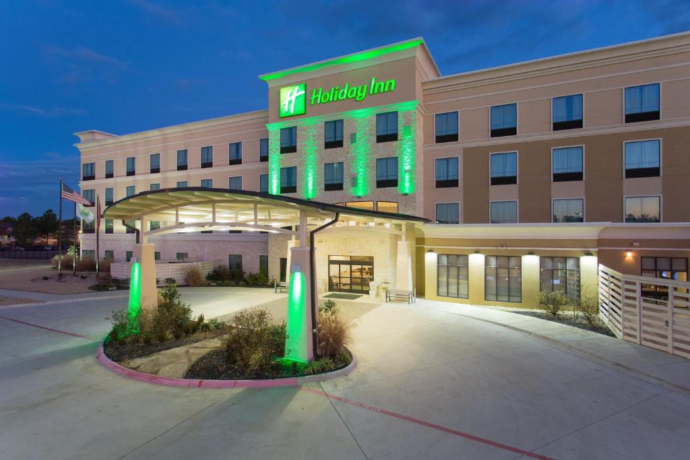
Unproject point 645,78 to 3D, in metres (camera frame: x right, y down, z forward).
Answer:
(17.05, -8.61, 20.14)

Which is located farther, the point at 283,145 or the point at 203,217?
the point at 283,145

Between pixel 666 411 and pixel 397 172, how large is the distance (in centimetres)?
1833

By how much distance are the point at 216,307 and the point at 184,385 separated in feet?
33.5

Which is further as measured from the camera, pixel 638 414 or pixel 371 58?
pixel 371 58

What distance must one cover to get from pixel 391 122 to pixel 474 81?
237 inches

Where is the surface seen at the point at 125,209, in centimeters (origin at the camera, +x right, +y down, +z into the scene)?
(-868, -80, 1403)

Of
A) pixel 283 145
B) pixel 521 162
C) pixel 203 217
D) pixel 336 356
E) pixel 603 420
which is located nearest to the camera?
pixel 603 420

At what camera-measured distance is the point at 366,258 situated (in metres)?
23.6

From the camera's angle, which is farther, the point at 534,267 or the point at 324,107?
the point at 324,107

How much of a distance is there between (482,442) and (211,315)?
13519 mm

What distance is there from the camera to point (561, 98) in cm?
2175

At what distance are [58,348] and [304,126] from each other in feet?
65.3

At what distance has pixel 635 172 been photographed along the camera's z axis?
20281 millimetres

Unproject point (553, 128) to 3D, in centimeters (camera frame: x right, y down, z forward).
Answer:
(1287, -628, 2188)

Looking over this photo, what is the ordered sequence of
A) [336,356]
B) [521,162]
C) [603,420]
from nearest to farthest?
1. [603,420]
2. [336,356]
3. [521,162]

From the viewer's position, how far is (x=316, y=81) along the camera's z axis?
26.1 metres

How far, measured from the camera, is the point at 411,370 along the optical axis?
32.3 ft

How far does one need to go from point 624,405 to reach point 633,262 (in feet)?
50.5

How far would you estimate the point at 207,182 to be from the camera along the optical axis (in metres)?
32.9

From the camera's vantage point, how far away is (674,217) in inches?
771

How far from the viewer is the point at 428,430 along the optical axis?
6.82 metres

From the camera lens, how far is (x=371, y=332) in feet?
45.3
